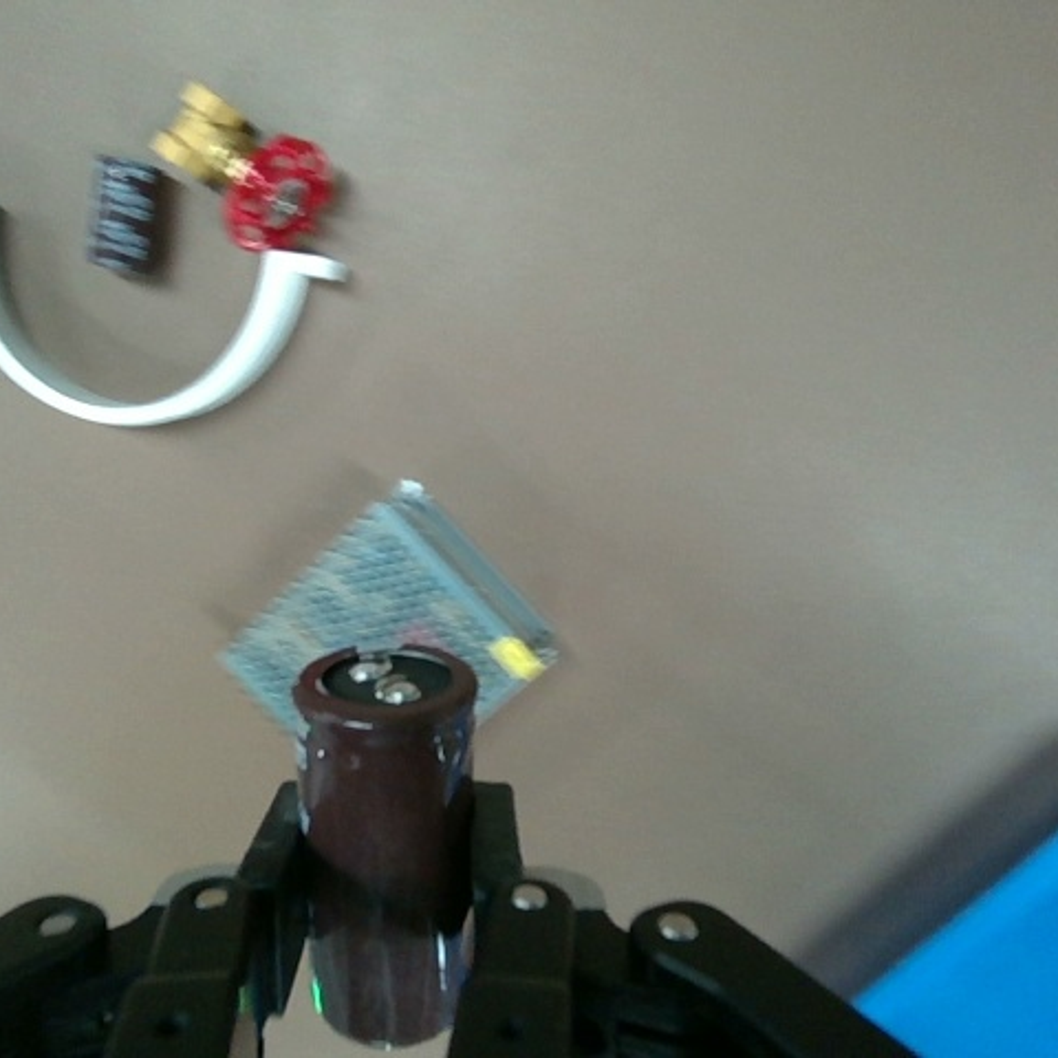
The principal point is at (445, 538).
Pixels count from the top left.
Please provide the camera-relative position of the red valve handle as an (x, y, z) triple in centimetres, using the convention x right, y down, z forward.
(-6.9, -13.6, 34.5)
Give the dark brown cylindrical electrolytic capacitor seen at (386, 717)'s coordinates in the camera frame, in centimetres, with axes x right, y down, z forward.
(-0.9, 2.7, 13.1)
